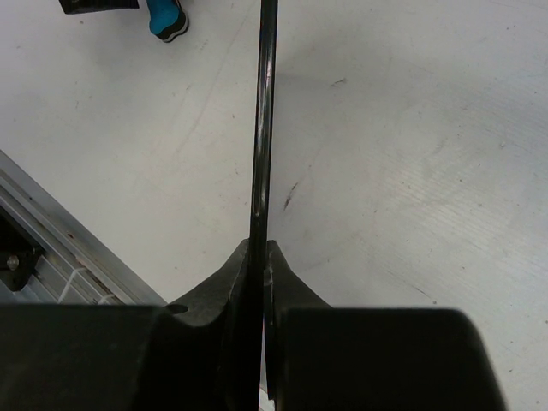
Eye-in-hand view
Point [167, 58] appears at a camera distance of 371 mm.
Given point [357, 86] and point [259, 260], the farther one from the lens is point [357, 86].
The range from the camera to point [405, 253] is 273 mm.
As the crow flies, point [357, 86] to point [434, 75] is 62 mm.
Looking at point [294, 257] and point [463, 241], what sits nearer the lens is point [463, 241].
